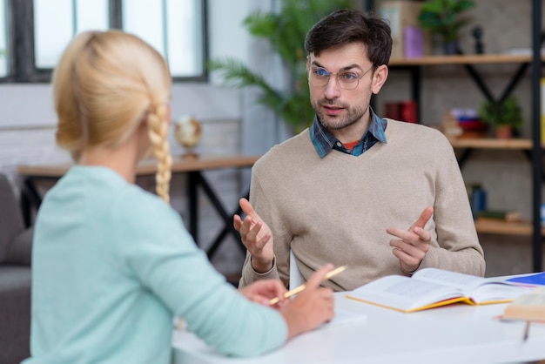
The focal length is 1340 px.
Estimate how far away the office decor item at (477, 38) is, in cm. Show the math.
Opposite edges: (477, 25), (479, 54)
Real size ≈ 14.7 cm
Size in the image = √((479 − 477)² + (54 − 25)²) = 29 px
Distance from the camera = focal length × real size / size in the image = 1340 × 14.7 / 29 = 679.2 cm
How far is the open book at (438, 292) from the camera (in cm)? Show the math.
Opposite edges: (349, 298), (508, 282)
Real size ≈ 32.1 cm
Size in the image = √((508 − 349)² + (298 − 282)²) = 160 px
Distance from the camera = focal length × real size / size in the image = 1340 × 32.1 / 160 = 268.8 cm
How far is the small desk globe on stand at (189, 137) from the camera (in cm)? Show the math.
Opposite edges: (189, 115), (185, 159)
Real size ≈ 22.8 cm
Size in the image = √((189 − 185)² + (159 − 115)²) = 44 px
Distance from the camera = focal length × real size / size in the image = 1340 × 22.8 / 44 = 694.4 cm
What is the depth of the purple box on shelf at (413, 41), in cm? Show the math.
Opposite edges: (413, 26), (413, 57)
Real size ≈ 16.4 cm
Size in the image = 57 − 26 = 31 px
Distance from the camera = focal length × real size / size in the image = 1340 × 16.4 / 31 = 708.9 cm
